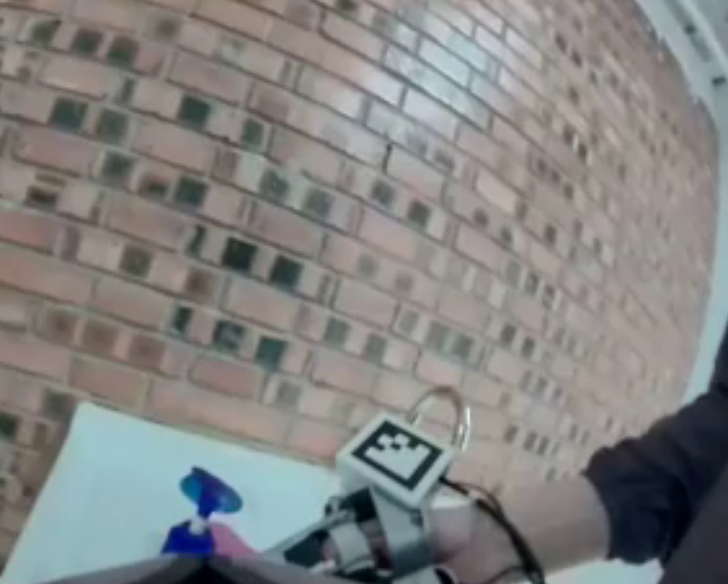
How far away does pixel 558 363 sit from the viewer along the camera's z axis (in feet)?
3.137

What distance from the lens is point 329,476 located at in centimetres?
64.8

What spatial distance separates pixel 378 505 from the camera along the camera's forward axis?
0.232 m

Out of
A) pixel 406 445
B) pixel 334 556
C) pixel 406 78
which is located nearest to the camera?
pixel 334 556

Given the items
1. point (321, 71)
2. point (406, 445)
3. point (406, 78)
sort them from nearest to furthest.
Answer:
point (406, 445) → point (321, 71) → point (406, 78)

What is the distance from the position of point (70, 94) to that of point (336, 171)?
1.386 ft

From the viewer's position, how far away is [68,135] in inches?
17.41

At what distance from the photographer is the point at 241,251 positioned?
57.4cm

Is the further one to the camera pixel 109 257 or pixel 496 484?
pixel 496 484

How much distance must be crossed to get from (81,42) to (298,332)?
56.5cm

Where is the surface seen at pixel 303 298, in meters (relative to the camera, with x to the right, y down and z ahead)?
(-0.094, 0.009, 0.625)

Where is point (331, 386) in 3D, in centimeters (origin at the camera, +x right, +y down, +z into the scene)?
(-4.9, 15.7, 65.7)

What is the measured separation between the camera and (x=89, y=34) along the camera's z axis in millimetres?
453

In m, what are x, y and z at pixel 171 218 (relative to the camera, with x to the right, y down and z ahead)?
(-0.266, -0.117, 0.520)

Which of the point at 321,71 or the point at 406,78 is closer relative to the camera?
the point at 321,71

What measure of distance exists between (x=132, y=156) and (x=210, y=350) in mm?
314

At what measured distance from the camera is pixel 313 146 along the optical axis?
2.061ft

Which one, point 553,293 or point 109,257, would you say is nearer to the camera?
point 109,257

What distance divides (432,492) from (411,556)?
0.052m

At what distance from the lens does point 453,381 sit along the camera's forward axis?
78.8cm

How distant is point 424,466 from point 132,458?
0.409 metres

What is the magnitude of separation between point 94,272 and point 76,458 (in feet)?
0.882

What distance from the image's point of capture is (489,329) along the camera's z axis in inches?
32.56
